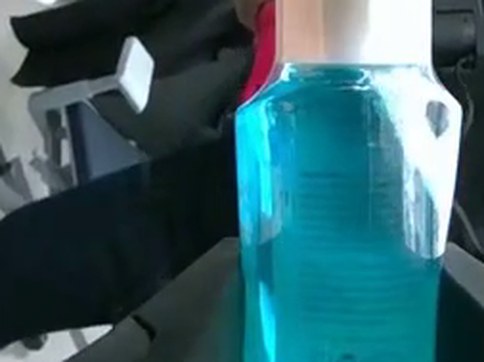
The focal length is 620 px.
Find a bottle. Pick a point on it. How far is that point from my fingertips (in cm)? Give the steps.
Where the fingertips would meet: pixel (331, 267), depth: about 11.0 cm
Bottle: pixel (347, 127), depth: about 9.9 cm
Forward = object depth - fingertip depth = 9.9 - 11.0 = -1.1 cm
Right of the fingertips: about 0.2 cm
Down from the fingertips: about -2.4 cm
Straight-line distance = sqrt(forward^2 + right^2 + down^2) = sqrt((-1.1)^2 + 0.2^2 + (-2.4)^2) = 2.6 cm
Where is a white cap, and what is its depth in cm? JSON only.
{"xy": [354, 18], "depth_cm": 9.0}
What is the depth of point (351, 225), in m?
0.102
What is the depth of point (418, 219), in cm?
10.1
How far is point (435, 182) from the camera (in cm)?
10.0
